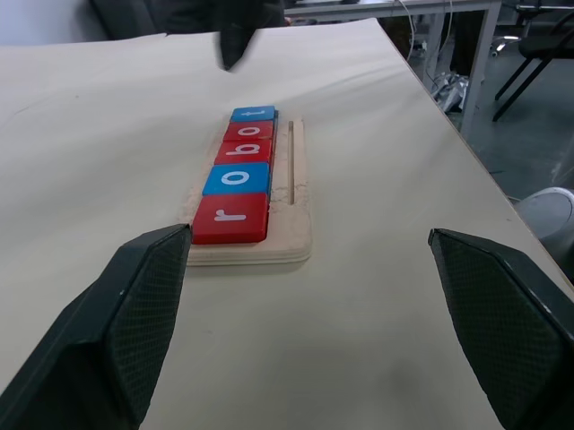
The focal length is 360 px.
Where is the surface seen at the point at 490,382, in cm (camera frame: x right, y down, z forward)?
(4.2, 3.4, 7.1)

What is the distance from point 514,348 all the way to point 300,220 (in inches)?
3.55

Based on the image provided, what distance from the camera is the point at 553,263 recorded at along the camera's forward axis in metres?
0.108

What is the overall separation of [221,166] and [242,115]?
0.076 metres

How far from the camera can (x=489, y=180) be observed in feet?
0.562

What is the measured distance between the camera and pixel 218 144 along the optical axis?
0.734 ft

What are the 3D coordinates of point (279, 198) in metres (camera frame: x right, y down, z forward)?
(-0.003, -0.009, 0.156)

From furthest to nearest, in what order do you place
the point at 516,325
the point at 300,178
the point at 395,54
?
the point at 395,54 > the point at 300,178 > the point at 516,325

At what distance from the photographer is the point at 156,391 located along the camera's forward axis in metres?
0.078

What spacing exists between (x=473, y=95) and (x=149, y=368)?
4.688 feet

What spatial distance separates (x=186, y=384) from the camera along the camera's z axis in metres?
0.079

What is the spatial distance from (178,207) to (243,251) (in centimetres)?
5.5

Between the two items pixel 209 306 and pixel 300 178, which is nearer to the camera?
pixel 209 306

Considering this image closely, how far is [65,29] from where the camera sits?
854 millimetres

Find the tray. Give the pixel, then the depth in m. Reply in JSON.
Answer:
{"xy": [296, 225], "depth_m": 0.142}

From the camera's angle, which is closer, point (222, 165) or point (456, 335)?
point (456, 335)

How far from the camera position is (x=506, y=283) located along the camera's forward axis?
0.220 feet

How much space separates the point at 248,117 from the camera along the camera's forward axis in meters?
0.232
